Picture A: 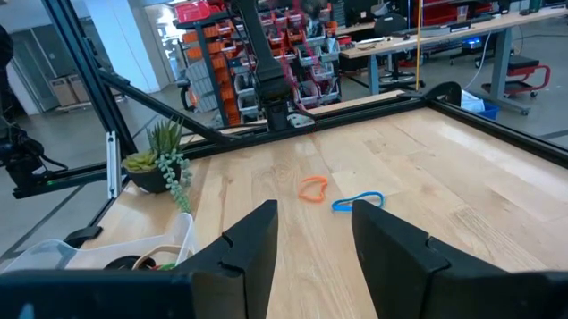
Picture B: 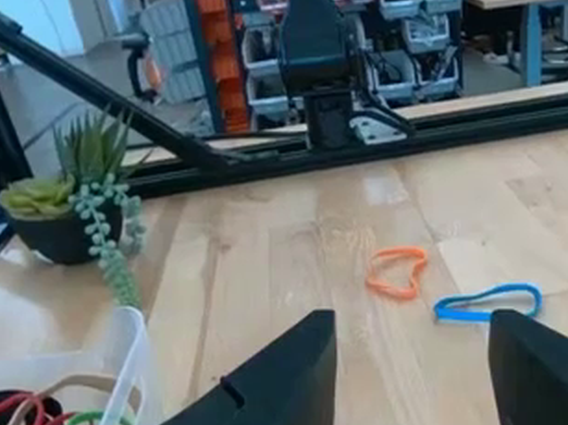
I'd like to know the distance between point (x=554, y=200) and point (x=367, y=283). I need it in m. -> 0.20
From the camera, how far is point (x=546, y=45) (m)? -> 3.41
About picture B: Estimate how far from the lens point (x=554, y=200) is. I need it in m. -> 0.52
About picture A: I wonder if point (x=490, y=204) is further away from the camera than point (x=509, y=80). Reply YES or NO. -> NO.
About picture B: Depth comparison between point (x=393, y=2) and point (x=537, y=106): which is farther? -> point (x=393, y=2)
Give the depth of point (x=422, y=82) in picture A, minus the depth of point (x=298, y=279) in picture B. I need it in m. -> 2.87
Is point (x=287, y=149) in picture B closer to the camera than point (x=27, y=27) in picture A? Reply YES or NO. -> YES.
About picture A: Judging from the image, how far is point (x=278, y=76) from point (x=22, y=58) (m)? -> 6.01
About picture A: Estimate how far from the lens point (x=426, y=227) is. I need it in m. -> 0.34
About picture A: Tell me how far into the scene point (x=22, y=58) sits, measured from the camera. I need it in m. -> 4.67
